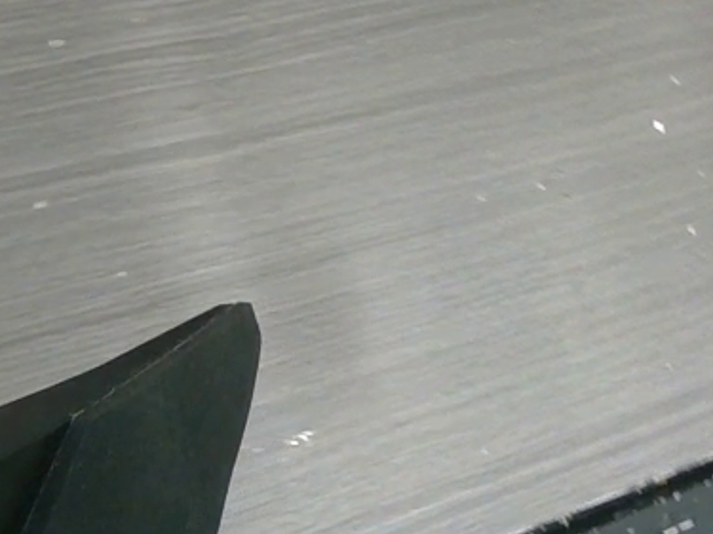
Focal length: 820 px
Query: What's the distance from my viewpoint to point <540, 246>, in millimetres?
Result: 429 millimeters
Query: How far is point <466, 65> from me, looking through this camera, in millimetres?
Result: 424 millimeters
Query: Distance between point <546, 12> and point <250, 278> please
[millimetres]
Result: 210 millimeters
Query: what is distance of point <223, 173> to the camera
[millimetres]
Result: 405 millimeters
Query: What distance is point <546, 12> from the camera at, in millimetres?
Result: 431 millimeters
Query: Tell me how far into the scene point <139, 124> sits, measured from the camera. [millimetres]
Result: 399 millimeters
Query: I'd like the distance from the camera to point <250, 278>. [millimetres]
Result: 407 millimeters
